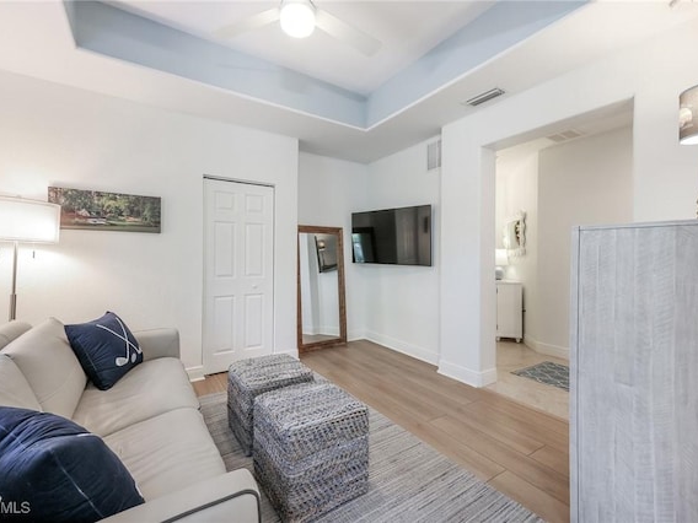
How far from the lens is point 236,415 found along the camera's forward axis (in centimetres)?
203

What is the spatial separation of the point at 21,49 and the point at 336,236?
136 inches

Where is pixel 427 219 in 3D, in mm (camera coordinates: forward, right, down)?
(3691, 935, -509)

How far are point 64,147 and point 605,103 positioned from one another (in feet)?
13.8

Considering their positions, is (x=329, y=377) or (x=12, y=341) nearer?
(x=12, y=341)

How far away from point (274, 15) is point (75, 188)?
7.17 ft

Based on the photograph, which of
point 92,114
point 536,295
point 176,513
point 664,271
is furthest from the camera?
point 536,295

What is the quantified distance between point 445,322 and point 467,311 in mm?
321

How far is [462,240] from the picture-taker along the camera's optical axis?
10.4 ft

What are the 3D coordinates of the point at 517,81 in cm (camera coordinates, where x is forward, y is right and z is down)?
(248, 135, -144)

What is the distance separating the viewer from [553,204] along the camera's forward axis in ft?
13.5

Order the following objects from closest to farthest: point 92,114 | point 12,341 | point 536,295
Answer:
point 12,341 → point 92,114 → point 536,295

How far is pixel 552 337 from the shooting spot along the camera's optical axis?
159 inches

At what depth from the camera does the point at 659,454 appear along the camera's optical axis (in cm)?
115

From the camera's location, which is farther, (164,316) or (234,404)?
(164,316)

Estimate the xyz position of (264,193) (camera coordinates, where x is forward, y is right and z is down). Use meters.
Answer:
(3.53, -1.00, -0.80)

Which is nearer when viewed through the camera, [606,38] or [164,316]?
[606,38]

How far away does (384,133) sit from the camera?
11.7 ft

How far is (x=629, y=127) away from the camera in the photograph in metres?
3.50

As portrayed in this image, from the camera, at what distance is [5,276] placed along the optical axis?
7.37ft

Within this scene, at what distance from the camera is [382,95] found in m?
3.28

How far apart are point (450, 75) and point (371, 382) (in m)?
2.93

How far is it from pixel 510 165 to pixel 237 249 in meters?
4.26
